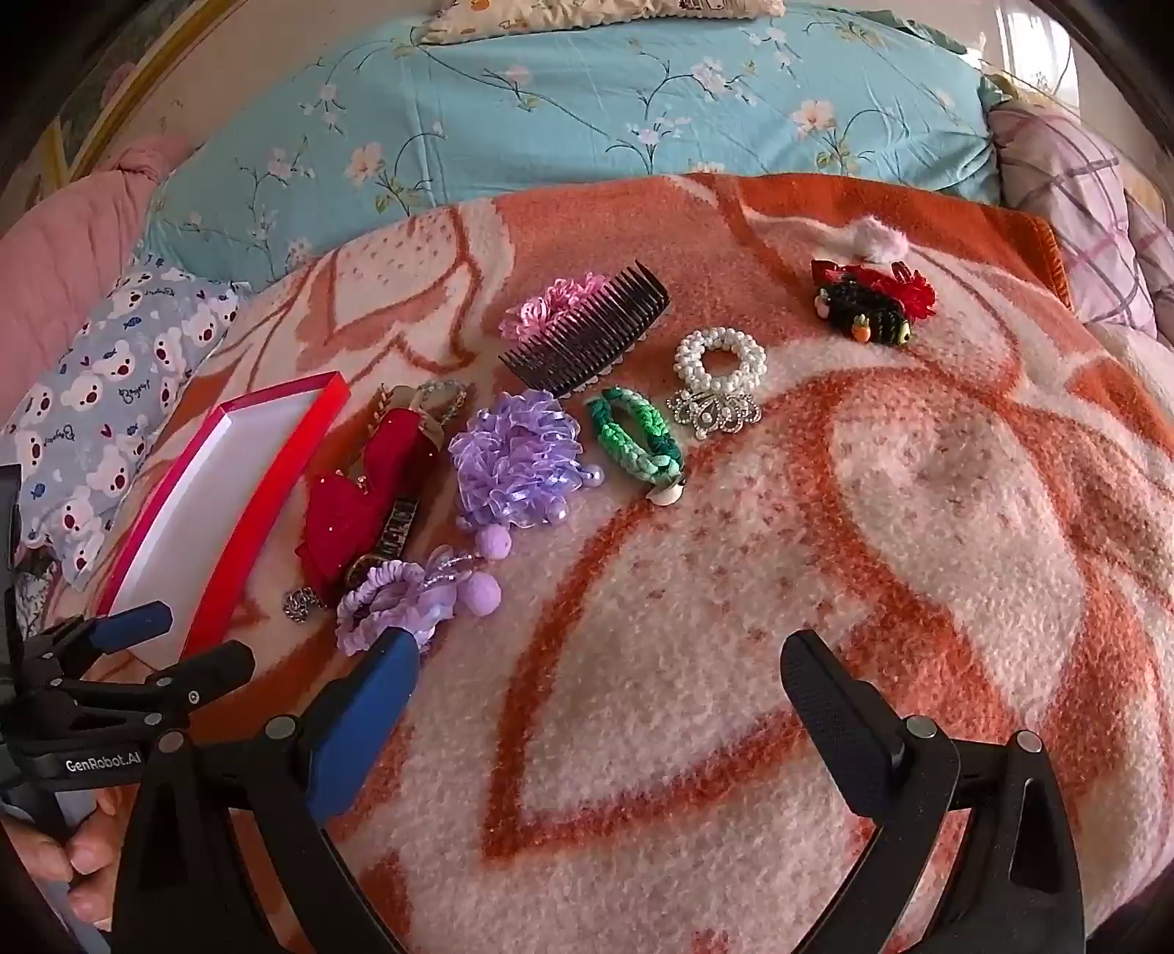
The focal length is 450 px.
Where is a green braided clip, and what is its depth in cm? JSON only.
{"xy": [658, 465], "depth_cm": 20.2}
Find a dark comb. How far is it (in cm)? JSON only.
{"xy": [593, 339], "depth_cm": 28.6}
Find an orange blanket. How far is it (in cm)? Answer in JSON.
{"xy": [596, 770], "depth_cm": 12.6}
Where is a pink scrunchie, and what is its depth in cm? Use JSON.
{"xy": [540, 312], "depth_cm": 31.4}
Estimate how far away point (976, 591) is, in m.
0.125
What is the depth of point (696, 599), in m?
0.163
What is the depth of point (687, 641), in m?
0.151
